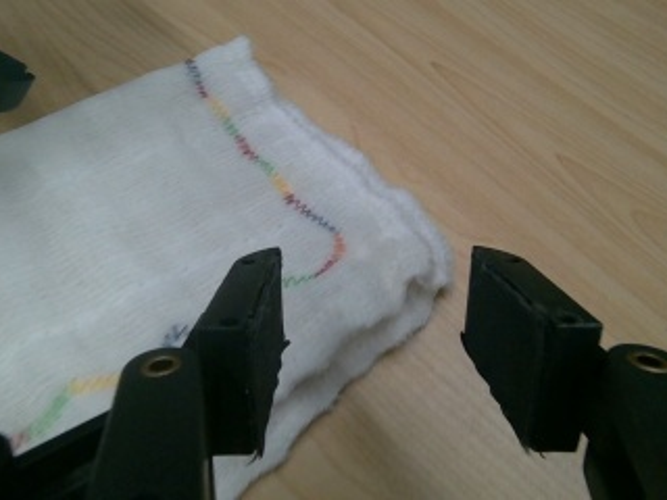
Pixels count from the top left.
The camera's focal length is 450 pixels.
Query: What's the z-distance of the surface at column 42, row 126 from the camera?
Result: Roughly 17.8cm
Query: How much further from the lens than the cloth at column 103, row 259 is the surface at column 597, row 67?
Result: Roughly 8.0cm
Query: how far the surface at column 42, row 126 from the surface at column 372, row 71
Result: Roughly 14.4cm
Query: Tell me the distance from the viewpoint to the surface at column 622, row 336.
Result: Roughly 16.4cm
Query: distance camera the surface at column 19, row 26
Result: Roughly 21.1cm
